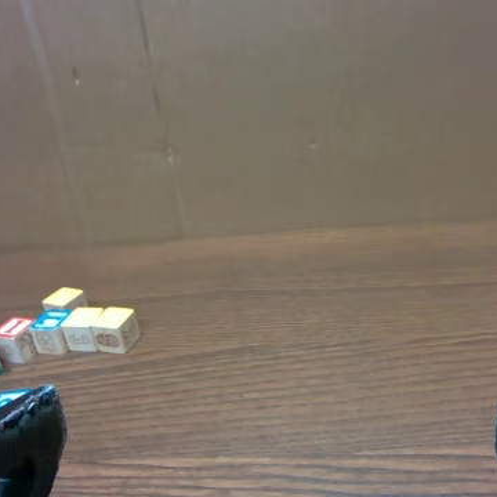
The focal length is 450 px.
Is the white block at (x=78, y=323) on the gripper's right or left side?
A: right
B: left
B
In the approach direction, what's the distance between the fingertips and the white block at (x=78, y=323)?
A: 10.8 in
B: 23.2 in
A
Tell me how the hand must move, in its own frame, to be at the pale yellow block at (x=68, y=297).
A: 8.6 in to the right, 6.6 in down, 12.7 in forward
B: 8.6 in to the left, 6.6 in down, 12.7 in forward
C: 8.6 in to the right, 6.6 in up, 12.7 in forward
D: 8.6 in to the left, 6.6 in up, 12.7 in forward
B
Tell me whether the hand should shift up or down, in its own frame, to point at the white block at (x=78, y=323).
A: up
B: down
B
